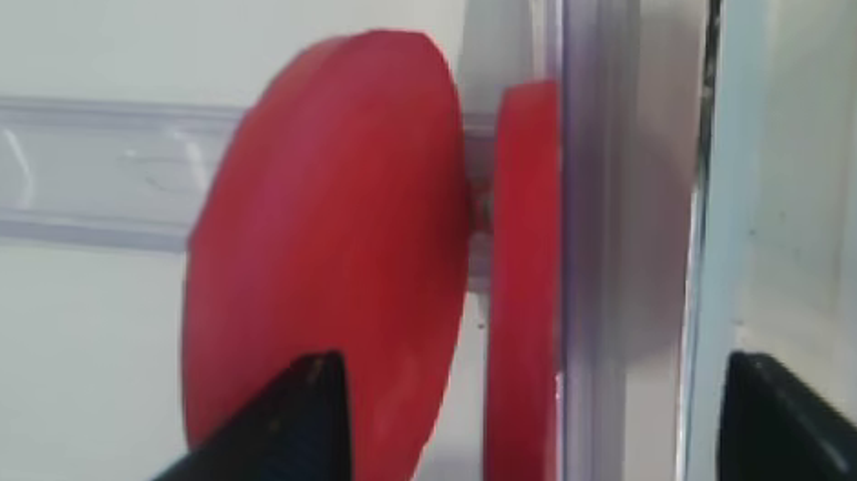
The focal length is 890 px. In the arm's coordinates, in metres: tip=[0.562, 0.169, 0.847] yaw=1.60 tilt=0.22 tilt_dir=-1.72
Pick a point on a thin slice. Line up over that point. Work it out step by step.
Thin slice: at (524, 334)
Spot straight below the gripper: (533, 387)
Error right in the picture ≈ 0.001 m
Error up in the picture ≈ 0.015 m
Picture right, in the arm's axes = (cos(yaw), sin(yaw)) = (cos(1.60), sin(1.60)) = (-0.029, 1.000)
Picture up, in the arm's axes = (-sin(yaw), cos(yaw)) = (-1.000, -0.029)
Move = error right × picture right + error up × picture up = 0.001 × (-0.029, 1.000) + 0.015 × (-1.000, -0.029) = (-0.015, 0.001) m
New position = tip + move = (0.562, 0.169) + (-0.015, 0.001) = (0.547, 0.170) m
Distance to move = √((-0.015)² + 0.001²) = 0.015 m
Already lined up (within 0.02 m)? 0.015 < 0.02, so yes
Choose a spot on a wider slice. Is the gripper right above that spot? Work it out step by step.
Wider slice: at (332, 279)
Spot straight below the gripper: (533, 387)
Error right in the picture ≈ -0.026 m
Error up in the picture ≈ 0.016 m
Picture right, in the arm's axes = (cos(yaw), sin(yaw)) = (cos(1.60), sin(1.60)) = (-0.029, 1.000)
Picture up, in the arm's axes = (-sin(yaw), cos(yaw)) = (-1.000, -0.029)
Move = error right × picture right + error up × picture up = -0.026 × (-0.029, 1.000) + 0.016 × (-1.000, -0.029) = (-0.015, -0.026) m
New position = tip + move = (0.562, 0.169) + (-0.015, -0.026) = (0.547, 0.143) m
Distance to move = √((-0.015)² + (-0.026)²) = 0.030 m
Lined up (within 0.02 m)? 0.030 ≥ 0.02, so no
